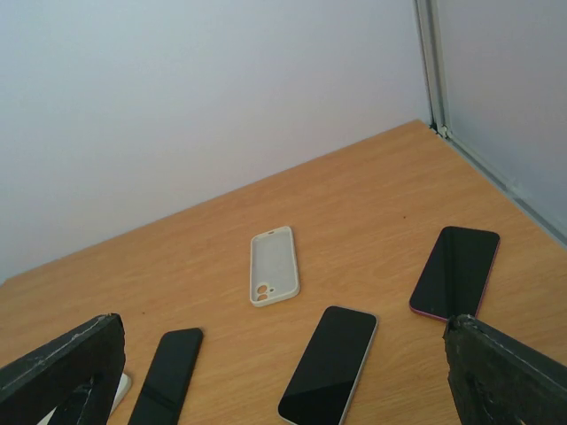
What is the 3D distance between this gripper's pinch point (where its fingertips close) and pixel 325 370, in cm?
32.5

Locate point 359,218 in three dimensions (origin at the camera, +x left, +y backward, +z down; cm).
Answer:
(-12.8, -56.9, 1.3)

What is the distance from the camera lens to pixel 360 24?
24.62 inches

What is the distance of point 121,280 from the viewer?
691 millimetres

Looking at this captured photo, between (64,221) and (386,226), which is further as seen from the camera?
(64,221)

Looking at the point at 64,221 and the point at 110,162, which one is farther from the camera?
the point at 64,221

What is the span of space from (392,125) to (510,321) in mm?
497

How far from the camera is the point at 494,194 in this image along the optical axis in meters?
0.50

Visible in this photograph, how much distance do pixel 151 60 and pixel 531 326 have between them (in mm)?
683

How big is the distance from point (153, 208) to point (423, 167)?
593 millimetres

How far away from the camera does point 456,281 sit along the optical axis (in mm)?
406

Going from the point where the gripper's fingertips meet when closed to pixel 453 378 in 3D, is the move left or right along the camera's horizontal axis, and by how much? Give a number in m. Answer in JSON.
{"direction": "right", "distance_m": 0.044}

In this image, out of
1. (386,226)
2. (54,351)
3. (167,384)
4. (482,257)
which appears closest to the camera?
(54,351)

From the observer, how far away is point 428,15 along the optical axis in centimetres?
60.8

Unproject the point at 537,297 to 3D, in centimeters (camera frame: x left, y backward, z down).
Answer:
(-27.2, -36.5, 9.2)

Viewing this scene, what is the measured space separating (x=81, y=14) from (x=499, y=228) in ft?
2.36

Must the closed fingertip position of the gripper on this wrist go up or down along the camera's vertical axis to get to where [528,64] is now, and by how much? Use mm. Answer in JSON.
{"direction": "up", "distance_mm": 207}

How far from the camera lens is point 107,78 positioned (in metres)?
0.64

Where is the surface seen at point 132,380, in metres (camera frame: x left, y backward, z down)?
(0.208, -0.484, 0.239)

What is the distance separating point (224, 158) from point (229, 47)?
0.744 ft

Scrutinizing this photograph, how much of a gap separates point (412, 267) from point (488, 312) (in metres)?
0.10

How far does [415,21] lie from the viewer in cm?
63.1

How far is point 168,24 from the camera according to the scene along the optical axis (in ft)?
1.95

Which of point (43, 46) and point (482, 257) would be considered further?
point (43, 46)

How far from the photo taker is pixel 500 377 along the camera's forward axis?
0.231ft

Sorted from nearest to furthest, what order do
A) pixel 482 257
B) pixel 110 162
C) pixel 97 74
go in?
pixel 482 257 < pixel 97 74 < pixel 110 162

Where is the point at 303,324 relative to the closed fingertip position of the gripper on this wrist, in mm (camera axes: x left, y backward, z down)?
(-28, -354, 114)
